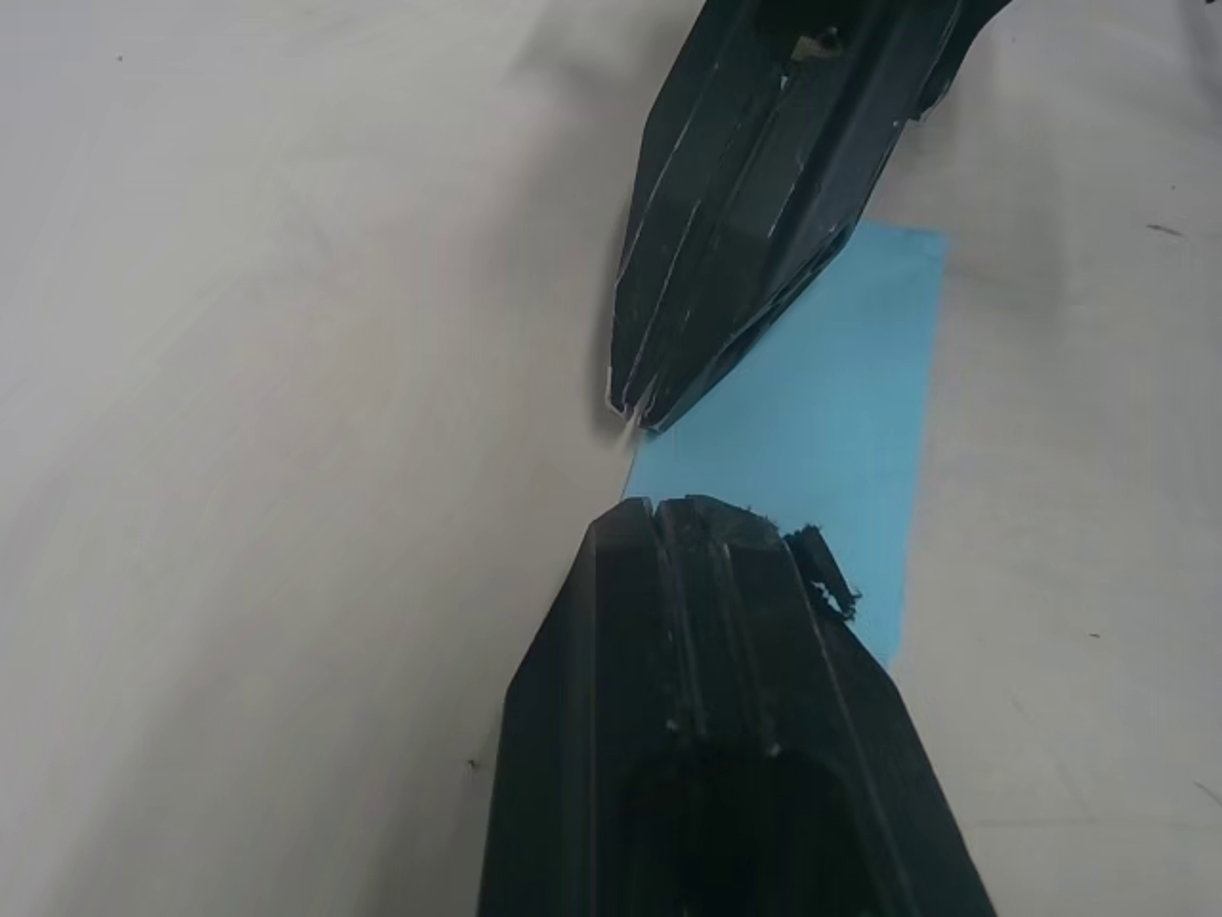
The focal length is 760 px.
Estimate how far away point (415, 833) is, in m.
0.081
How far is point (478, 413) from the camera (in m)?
0.108
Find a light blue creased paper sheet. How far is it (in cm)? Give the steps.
Position in the image: (804, 438)
Edges: (680, 421), (921, 448)
Span in pixels = sqrt((921 - 680)^2 + (448 - 421)^2) = 243 px
Actual span ≈ 3.3 cm
Distance = focal length * actual span / span in pixels = 760 * 3.3 / 243 = 10.3 cm
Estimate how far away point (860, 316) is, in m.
0.111
